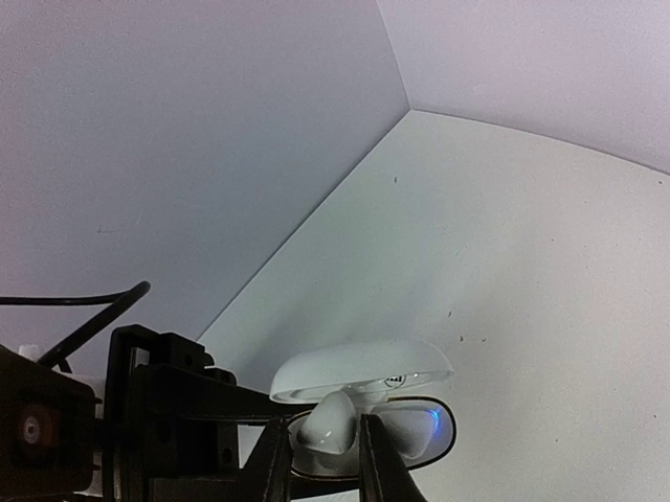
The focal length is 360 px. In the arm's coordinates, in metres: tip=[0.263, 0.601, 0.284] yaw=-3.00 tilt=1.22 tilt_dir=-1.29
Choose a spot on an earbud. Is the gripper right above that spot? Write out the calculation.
Earbud: at (327, 431)
Going straight down, the gripper lands at: (325, 434)
Offset right in the image ≈ 0.001 m
Offset up in the image ≈ 0.001 m
Image right, in the arm's axes = (cos(yaw), sin(yaw)) = (cos(-3.00), sin(-3.00)) = (-0.990, -0.141)
Image up, in the arm's axes = (-sin(yaw), cos(yaw)) = (0.141, -0.990)
Move = offset right × image right + offset up × image up = 0.001 × (-0.990, -0.141) + 0.001 × (0.141, -0.990) = (-0.001, -0.001) m
Target = tip + move = (0.263, 0.601) + (-0.001, -0.001) = (0.262, 0.600) m
Length of the move = √((-0.001)² + (-0.001)²) = 0.001 m
Lined up (within 0.02 m)? 0.001 < 0.02, so yes
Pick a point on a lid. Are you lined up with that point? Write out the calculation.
Lid: at (384, 366)
Going straight down, the gripper lands at: (325, 434)
Offset right in the image ≈ 0.020 m
Offset up in the image ≈ 0.015 m
Image right, in the arm's axes = (cos(yaw), sin(yaw)) = (cos(-3.00), sin(-3.00)) = (-0.990, -0.141)
Image up, in the arm's axes = (-sin(yaw), cos(yaw)) = (0.141, -0.990)
Move = offset right × image right + offset up × image up = 0.020 × (-0.990, -0.141) + 0.015 × (0.141, -0.990) = (-0.018, -0.018) m
Target = tip + move = (0.263, 0.601) + (-0.018, -0.018) = (0.245, 0.583) m
Length of the move = √((-0.018)² + (-0.018)²) = 0.025 m
Lined up (within 0.02 m)? 0.025 ≥ 0.02, so no
